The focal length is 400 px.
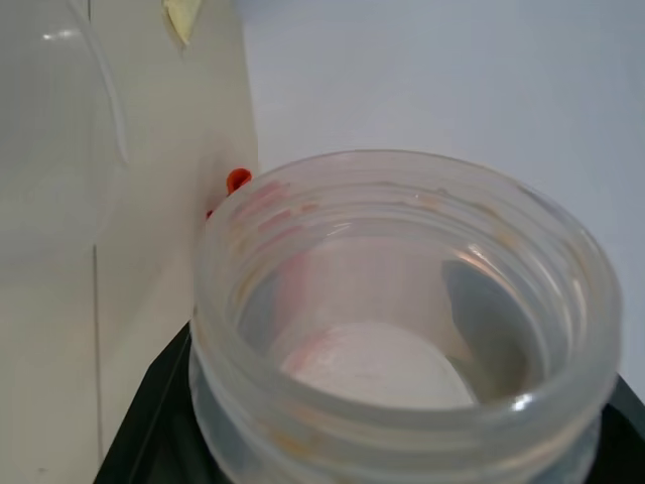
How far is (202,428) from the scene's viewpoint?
0.065 meters

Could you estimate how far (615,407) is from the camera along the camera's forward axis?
6.3 centimetres

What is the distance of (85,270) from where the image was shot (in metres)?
0.265

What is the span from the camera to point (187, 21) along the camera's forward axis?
492 millimetres

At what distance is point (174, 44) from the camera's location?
478 millimetres

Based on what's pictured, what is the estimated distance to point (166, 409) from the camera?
0.063 metres

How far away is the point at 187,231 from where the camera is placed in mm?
426

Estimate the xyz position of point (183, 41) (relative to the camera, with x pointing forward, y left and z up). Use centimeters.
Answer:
(49.0, 16.6, 24.7)

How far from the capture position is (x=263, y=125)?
2.370 feet

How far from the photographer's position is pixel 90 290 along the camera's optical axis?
0.877 feet

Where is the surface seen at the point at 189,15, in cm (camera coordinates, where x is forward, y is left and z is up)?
(50.1, 16.2, 28.6)
